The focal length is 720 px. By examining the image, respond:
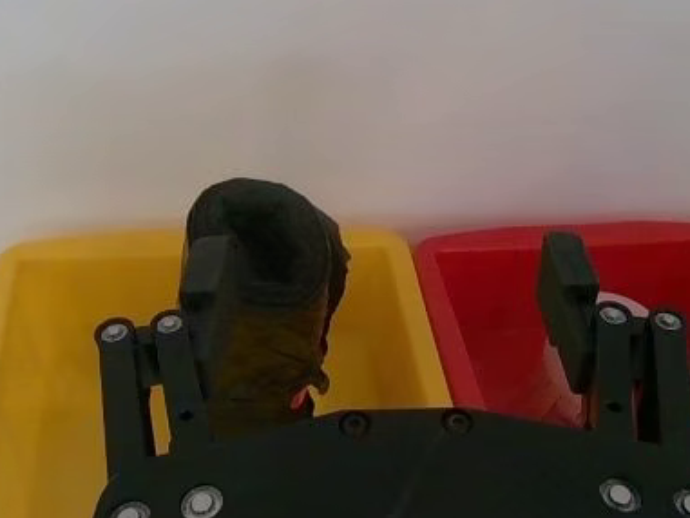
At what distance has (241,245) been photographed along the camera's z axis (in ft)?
0.697

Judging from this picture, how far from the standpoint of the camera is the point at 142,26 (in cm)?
27.3

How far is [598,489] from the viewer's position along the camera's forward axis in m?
0.109

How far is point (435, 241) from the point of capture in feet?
1.172

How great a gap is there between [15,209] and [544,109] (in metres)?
0.250

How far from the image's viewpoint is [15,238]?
13.57 inches

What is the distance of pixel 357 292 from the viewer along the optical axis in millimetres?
361

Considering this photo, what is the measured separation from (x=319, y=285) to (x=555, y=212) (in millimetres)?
218

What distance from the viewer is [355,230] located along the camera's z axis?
1.155ft

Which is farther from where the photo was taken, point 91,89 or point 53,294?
point 53,294

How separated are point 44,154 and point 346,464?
24.8 cm

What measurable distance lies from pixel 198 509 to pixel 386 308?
9.59 inches

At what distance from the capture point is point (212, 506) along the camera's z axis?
110 millimetres

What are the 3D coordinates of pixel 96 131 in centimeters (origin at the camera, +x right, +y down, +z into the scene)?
(-10.7, -5.5, 30.7)

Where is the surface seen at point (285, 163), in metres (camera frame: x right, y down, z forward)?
(-0.028, -0.045, 0.333)

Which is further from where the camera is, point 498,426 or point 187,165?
point 187,165

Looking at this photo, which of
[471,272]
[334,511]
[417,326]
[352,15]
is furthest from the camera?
[471,272]

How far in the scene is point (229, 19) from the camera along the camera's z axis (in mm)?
275

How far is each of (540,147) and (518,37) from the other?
0.223 feet

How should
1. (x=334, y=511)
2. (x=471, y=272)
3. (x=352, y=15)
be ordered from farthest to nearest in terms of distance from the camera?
(x=471, y=272) > (x=352, y=15) > (x=334, y=511)

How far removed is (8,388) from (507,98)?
0.246m

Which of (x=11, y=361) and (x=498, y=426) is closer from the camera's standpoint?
(x=498, y=426)

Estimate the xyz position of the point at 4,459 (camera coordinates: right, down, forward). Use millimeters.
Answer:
(-132, 77, 286)
